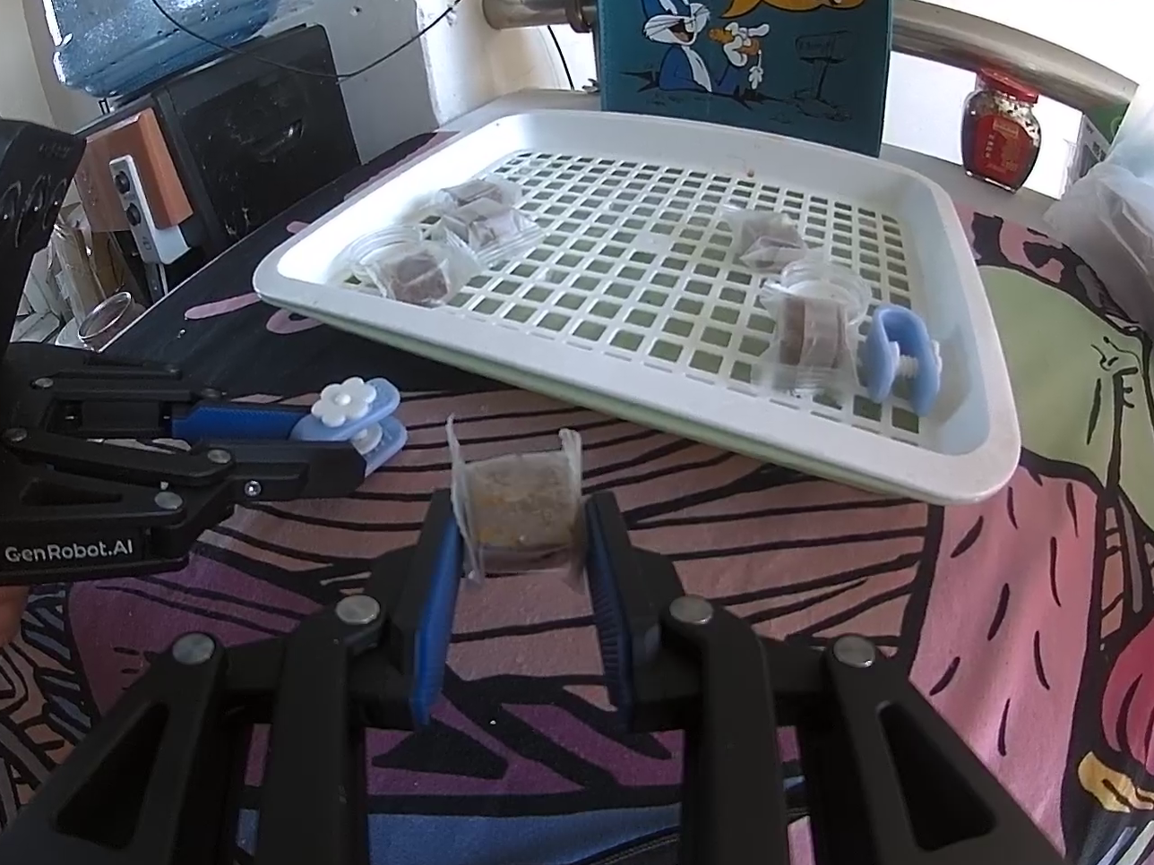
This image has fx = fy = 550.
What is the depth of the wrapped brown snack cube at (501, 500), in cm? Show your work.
True span ≈ 2.8 cm
Edges: (452, 500), (582, 500)
Span in pixels = 582 − 452 = 130 px
Depth = focal length × true span ÷ span in pixels = 550 × 2.8 ÷ 130 = 11.8 cm
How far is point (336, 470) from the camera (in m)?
0.163
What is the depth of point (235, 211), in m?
0.429
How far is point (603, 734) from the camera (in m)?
0.114
